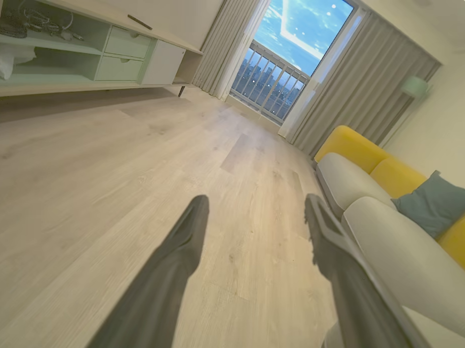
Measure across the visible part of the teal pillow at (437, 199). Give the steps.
True size ≈ 36.5 cm
Edge pixels: (423, 183), (455, 220)
Apparent size = sqrt((455 - 423)^2 + (220 - 183)^2) = 49 px
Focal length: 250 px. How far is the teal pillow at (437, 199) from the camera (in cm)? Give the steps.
Depth = focal length * true size / apparent size = 250 * 36.5 / 49 = 186.2 cm
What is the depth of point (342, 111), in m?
3.666
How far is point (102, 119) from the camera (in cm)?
132.2
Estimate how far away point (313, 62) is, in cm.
366.6
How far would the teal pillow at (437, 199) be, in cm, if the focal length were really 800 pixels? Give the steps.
Depth = focal length * true size / apparent size = 800 * 36.5 / 49 = 595.9 cm
